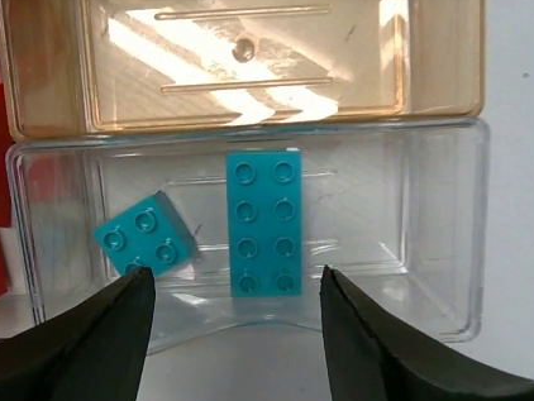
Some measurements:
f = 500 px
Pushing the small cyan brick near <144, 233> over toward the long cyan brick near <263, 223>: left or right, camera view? Right
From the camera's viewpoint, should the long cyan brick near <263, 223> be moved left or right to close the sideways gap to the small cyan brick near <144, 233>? Left
